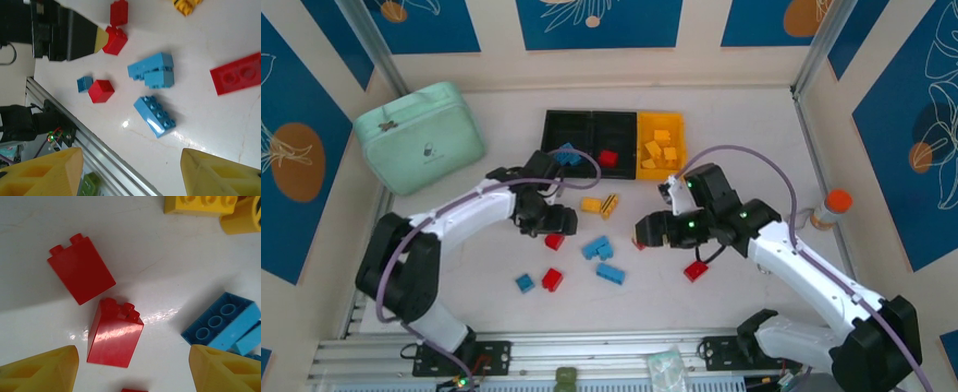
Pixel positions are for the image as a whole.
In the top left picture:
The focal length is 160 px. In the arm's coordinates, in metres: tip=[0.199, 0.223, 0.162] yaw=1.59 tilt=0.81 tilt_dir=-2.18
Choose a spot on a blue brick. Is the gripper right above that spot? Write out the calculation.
Blue brick: pixel (155, 116)
Going straight down, the gripper lands at: (206, 121)
Gap right in the picture ≈ -0.060 m
Gap up in the picture ≈ 0.004 m
Picture right, in the arm's axes = (cos(yaw), sin(yaw)) = (cos(1.59), sin(1.59)) = (-0.019, 1.000)
Picture up, in the arm's axes = (-sin(yaw), cos(yaw)) = (-1.000, -0.019)
Move = gap right · picture right + gap up · picture up = -0.060 · (-0.019, 1.000) + 0.004 · (-1.000, -0.019) = (-0.003, -0.060) m
New position = tip + move = (0.199, 0.223) + (-0.003, -0.060) = (0.196, 0.163) m
Length of the move = √((-0.003)² + (-0.060)²) = 0.060 m
Lined up (within 0.02 m)? 0.060 ≥ 0.02, so no
